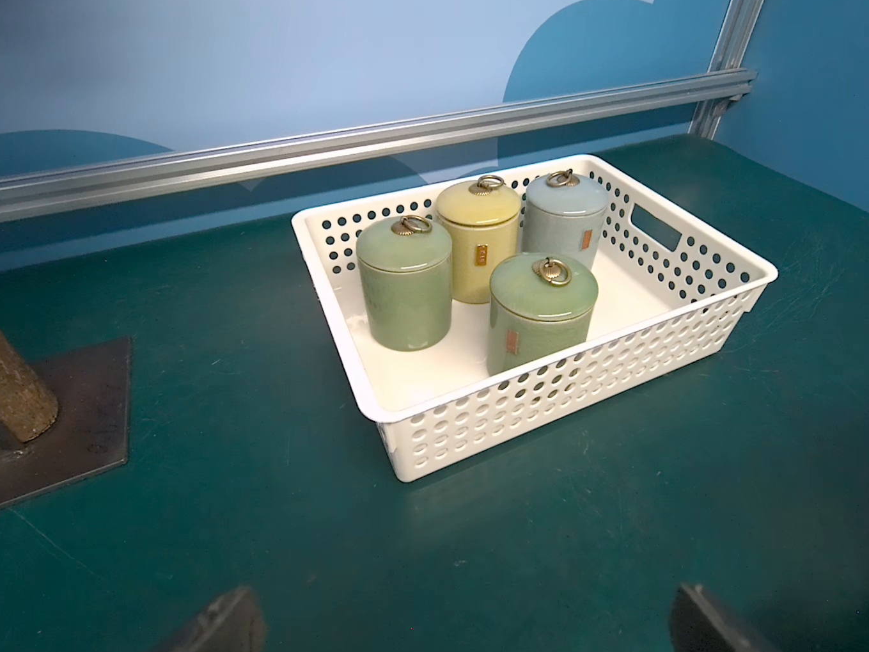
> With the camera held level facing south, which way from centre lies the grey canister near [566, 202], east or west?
west
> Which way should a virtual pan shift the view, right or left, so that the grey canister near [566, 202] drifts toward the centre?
right
